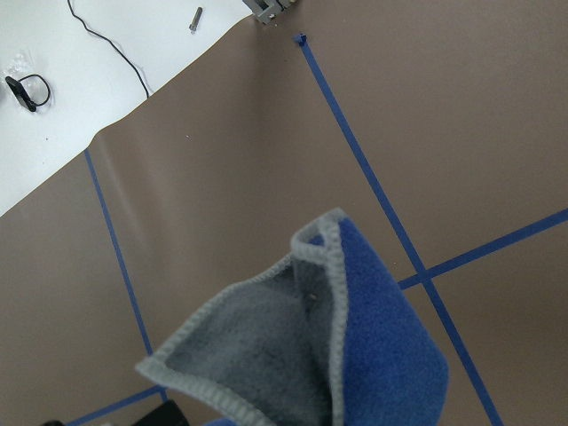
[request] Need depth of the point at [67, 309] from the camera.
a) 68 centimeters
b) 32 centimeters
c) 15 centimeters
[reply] a
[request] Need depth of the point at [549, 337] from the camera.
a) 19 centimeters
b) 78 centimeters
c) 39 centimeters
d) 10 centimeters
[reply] c
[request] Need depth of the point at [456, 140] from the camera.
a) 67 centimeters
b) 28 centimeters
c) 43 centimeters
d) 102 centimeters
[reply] c
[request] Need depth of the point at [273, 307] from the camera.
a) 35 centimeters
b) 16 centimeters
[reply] b
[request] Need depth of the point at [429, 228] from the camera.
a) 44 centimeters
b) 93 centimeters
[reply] a
